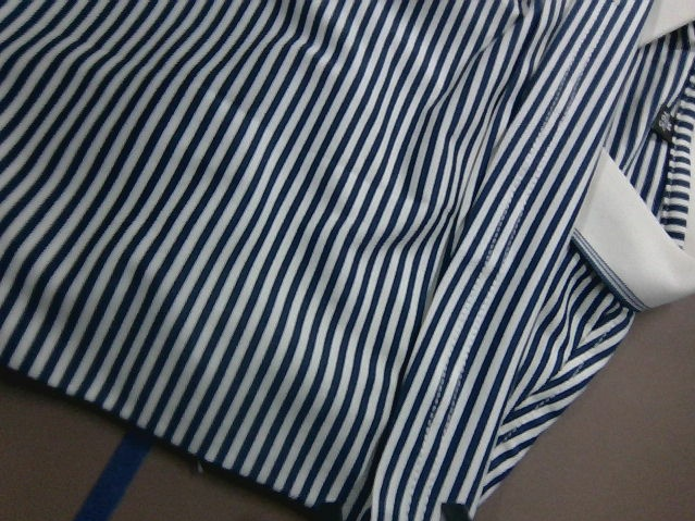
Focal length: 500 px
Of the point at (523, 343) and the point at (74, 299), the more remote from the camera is the point at (523, 343).
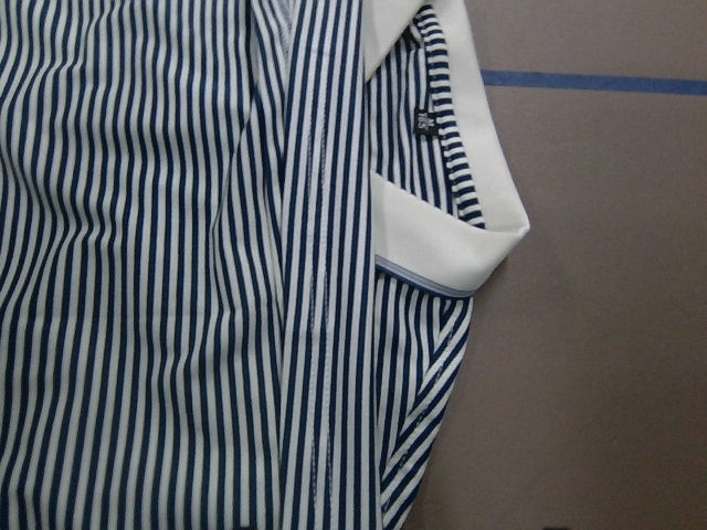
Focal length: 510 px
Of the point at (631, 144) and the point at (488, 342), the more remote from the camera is the point at (631, 144).
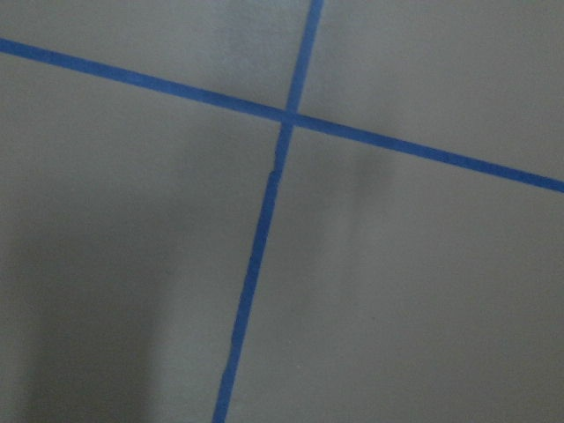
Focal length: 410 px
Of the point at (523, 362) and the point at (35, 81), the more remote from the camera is the point at (523, 362).
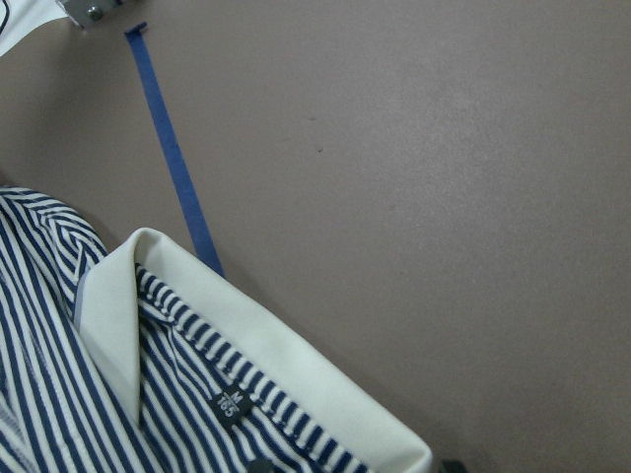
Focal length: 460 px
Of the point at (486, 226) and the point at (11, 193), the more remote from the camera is the point at (11, 193).
